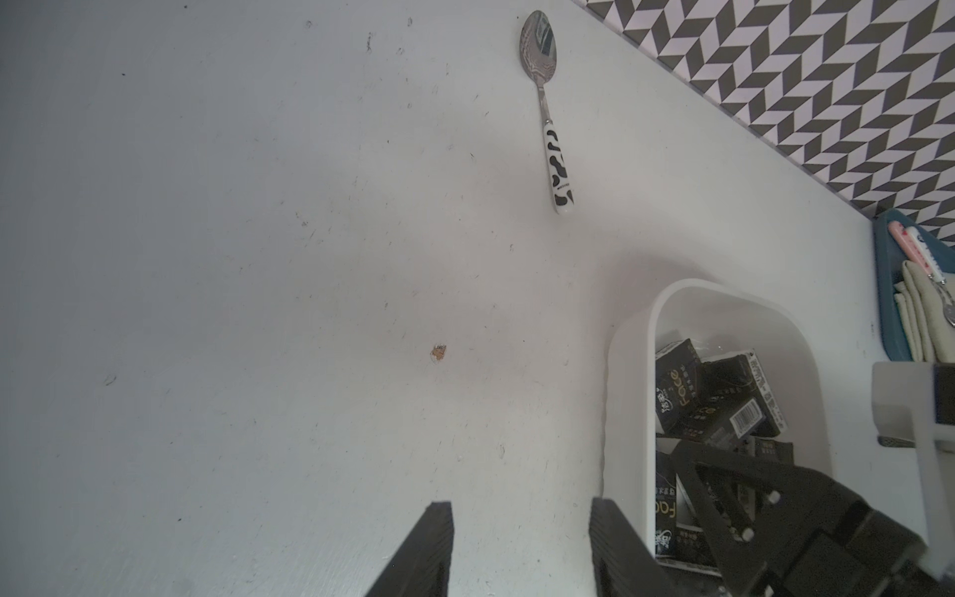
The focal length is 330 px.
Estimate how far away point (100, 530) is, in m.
0.162
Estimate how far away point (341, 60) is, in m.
0.261
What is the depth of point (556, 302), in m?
0.273
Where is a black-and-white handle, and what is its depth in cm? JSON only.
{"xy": [562, 193], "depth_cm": 28.9}
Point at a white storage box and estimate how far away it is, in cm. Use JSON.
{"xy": [727, 320], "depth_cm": 28.5}
